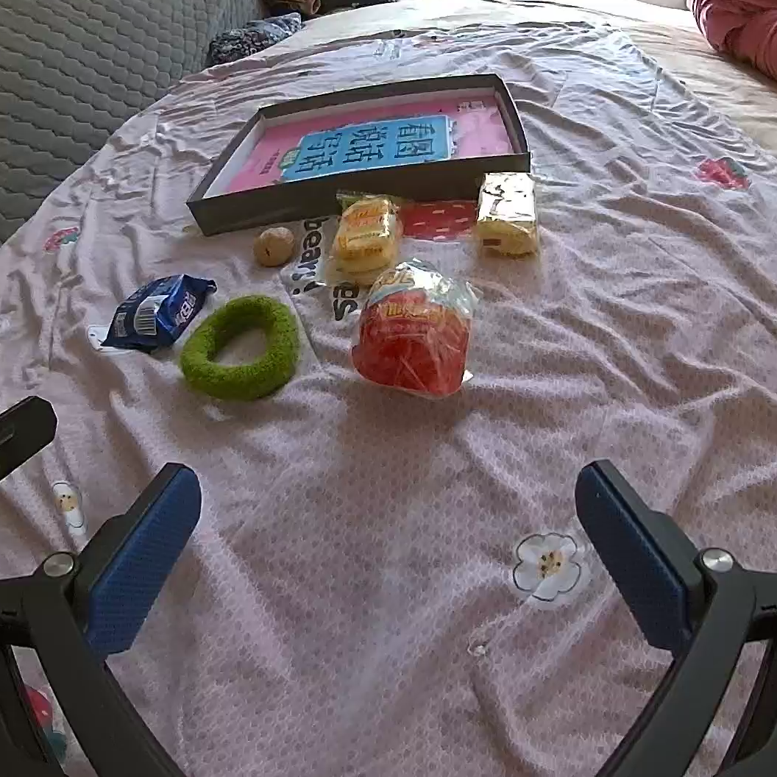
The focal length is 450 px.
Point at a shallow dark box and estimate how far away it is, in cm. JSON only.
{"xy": [450, 177], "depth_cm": 33.8}
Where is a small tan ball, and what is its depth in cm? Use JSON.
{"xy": [274, 243], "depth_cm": 32.7}
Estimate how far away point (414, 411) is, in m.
0.21
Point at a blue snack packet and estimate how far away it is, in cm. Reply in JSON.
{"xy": [147, 323], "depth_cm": 27.8}
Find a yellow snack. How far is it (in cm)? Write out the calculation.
Pixel: (507, 217)
Edge pixels: (477, 213), (536, 213)
Size in the image = 536 − 477 = 59 px
Physical size ≈ 3.7 cm
Depth = focal length × physical size ÷ size in the image = 450 × 3.7 ÷ 59 = 28.2 cm
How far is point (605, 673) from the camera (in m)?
0.12
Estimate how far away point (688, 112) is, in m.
0.41
